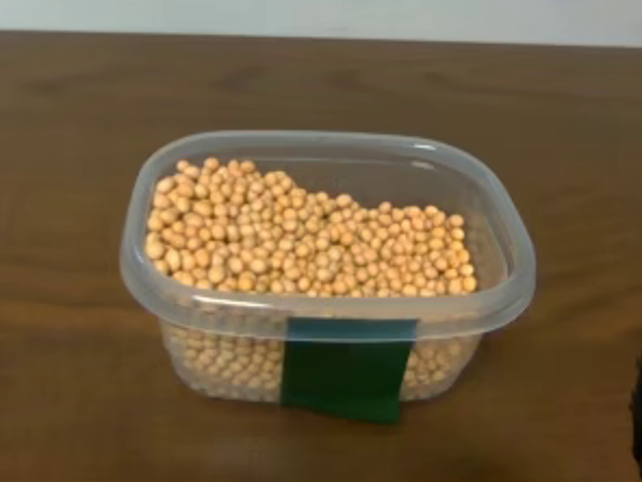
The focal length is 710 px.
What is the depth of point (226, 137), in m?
0.327
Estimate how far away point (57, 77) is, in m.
0.535
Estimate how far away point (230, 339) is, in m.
0.257
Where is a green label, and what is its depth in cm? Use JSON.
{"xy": [343, 376], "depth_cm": 27.1}
